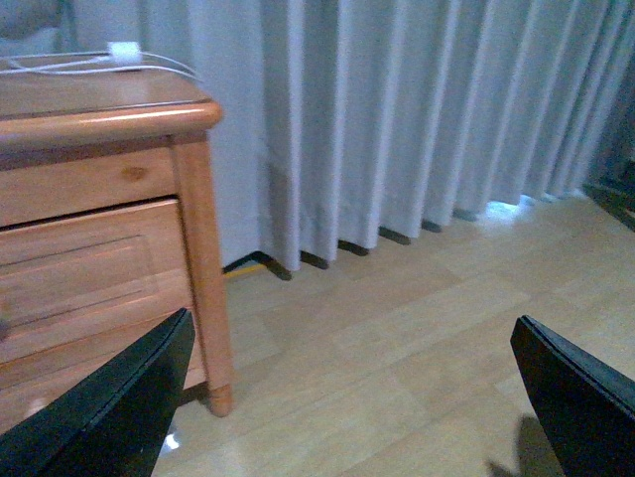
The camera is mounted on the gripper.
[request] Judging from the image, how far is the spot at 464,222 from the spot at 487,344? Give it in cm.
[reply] 54.4
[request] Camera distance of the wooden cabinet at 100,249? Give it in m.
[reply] 0.405
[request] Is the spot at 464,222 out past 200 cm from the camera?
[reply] no
